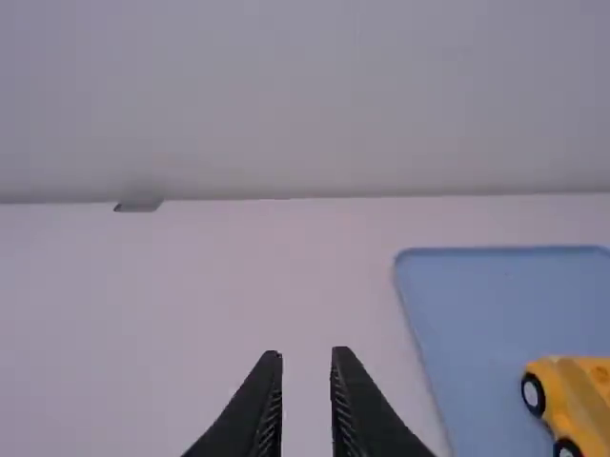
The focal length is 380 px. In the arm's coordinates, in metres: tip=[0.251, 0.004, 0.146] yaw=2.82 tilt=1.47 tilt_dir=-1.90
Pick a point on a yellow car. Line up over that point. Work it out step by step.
Yellow car: pixel (578, 405)
Spot straight below the gripper: below the picture
Error right in the picture ≈ 0.172 m
Error up in the picture ≈ 0.082 m
Picture right, in the arm's axes = (cos(yaw), sin(yaw)) = (cos(2.82), sin(2.82)) = (-0.949, 0.316)
Picture up, in the arm's axes = (-sin(yaw), cos(yaw)) = (-0.316, -0.949)
Move = error right * picture right + error up * picture up = 0.172 * (-0.949, 0.316) + 0.082 * (-0.316, -0.949) = (-0.189, -0.023) m
New position = tip + move = (0.251, 0.004) + (-0.189, -0.023) = (0.062, -0.019) m
Distance to move = sqrt((-0.189)^2 + (-0.023)^2) = 0.190 m
Lined up before the move (within 0.02 m)? 0.190 >= 0.02, so no
